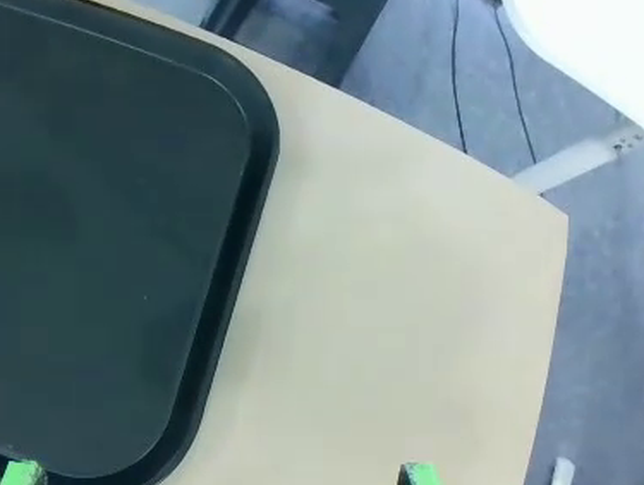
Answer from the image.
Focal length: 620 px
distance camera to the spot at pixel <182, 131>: 34.3 centimetres
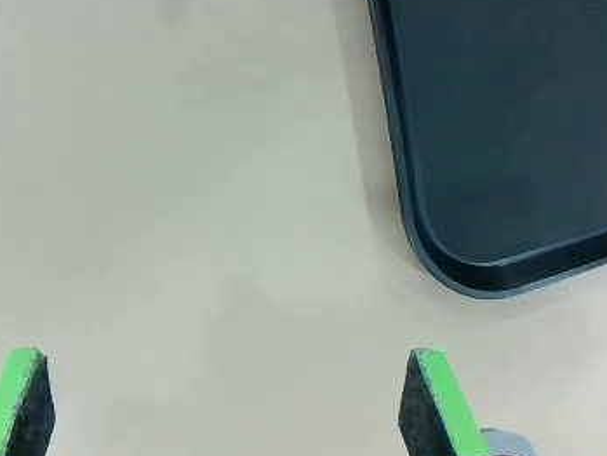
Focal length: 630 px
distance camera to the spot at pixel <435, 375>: 12.3 centimetres
